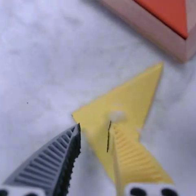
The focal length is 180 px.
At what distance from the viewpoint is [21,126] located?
0.138 m

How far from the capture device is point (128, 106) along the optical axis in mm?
122

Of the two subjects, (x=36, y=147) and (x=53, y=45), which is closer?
(x=53, y=45)

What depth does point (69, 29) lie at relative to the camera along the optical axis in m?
0.118

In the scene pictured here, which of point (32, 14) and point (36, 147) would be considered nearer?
point (32, 14)

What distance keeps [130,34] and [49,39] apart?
5.2 centimetres

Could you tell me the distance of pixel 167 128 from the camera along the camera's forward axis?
5.06 inches

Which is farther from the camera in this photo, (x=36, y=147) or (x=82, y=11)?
(x=36, y=147)

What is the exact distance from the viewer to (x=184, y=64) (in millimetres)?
117

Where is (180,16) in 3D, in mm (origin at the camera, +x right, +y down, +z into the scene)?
(47, -47, 108)

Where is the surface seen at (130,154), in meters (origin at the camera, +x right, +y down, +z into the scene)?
(0.017, 0.030, 0.100)

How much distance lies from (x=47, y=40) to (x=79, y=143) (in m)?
0.071

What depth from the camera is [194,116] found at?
0.410 feet

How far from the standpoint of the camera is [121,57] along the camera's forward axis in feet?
0.392

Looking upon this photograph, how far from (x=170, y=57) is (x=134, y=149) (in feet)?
0.201

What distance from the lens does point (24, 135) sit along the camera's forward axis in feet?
0.460
